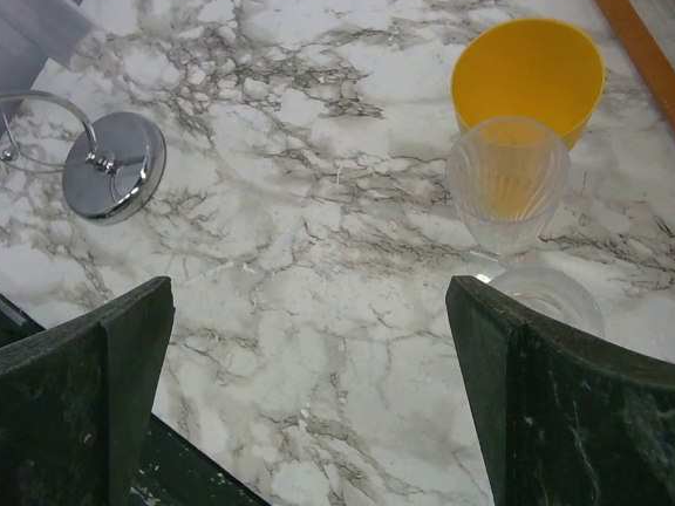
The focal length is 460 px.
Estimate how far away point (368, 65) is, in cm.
49.7
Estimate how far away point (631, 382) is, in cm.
6.2
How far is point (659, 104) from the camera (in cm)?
38.8
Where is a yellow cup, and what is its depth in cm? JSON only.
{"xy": [536, 69], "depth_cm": 28.7}
